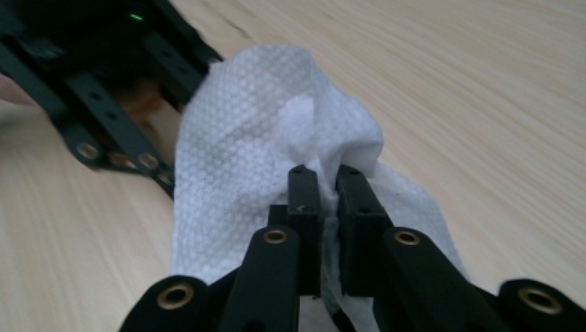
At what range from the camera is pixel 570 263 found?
162 mm

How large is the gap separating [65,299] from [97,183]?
0.07 meters

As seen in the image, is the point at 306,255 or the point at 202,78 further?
the point at 202,78

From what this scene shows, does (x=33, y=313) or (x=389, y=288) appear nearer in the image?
(x=389, y=288)

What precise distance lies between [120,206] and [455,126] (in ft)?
0.78

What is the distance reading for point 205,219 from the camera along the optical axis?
4.30 inches

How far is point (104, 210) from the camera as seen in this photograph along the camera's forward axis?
0.19 metres

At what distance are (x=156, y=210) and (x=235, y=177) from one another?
0.345 feet

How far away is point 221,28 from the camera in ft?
0.97

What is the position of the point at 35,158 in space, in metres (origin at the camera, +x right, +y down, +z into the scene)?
(-0.189, -0.006, 0.219)

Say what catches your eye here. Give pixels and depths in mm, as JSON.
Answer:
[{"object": "wipe", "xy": [249, 109], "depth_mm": 114}]

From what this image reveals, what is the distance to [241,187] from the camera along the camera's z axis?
10.9 centimetres

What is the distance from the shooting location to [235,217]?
0.10m

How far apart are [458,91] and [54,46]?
0.837 ft

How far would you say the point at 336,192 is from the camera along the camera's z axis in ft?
0.32

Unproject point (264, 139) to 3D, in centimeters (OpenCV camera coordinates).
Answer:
(-1.0, -1.1, 11.4)

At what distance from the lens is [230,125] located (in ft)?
0.38

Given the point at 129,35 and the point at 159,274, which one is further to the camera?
the point at 159,274
